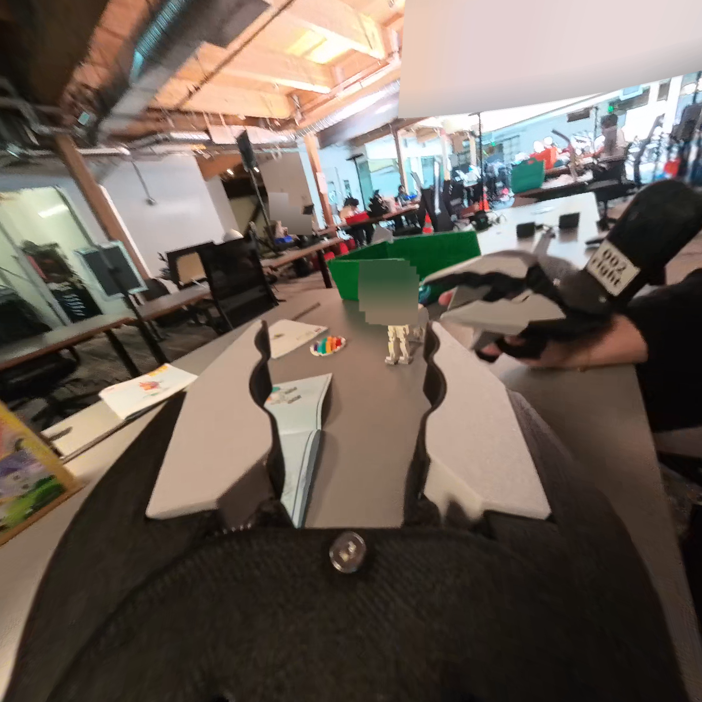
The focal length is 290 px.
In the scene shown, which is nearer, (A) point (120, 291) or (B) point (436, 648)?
(B) point (436, 648)

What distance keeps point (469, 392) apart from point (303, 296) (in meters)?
0.86

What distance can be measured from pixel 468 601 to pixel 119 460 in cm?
7.7

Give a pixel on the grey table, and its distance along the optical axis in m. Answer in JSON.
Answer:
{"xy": [364, 418], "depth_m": 0.323}

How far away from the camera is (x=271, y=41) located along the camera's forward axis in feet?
14.20

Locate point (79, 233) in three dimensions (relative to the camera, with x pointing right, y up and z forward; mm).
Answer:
(-4492, 1951, 4873)

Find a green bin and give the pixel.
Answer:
(418,262)

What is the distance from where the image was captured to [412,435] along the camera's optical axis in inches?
11.12

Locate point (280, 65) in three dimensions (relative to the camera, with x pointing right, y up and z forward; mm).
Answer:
(-1111, 4530, 4675)

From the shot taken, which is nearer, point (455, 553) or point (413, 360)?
point (455, 553)

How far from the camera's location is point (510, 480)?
0.07 meters

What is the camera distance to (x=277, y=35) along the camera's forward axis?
425.0cm

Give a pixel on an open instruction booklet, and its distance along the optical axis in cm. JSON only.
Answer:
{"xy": [300, 399], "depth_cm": 36.7}

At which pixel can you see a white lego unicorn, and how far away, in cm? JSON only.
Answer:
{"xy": [398, 343], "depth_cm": 41.6}

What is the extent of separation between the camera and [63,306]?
15.772 ft

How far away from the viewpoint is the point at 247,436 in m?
0.07

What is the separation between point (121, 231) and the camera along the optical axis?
416.0 cm

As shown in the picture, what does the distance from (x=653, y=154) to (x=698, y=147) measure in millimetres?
369

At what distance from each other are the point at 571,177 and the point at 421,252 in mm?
3833

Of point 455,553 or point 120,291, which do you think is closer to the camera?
point 455,553

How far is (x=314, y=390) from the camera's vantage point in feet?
1.27
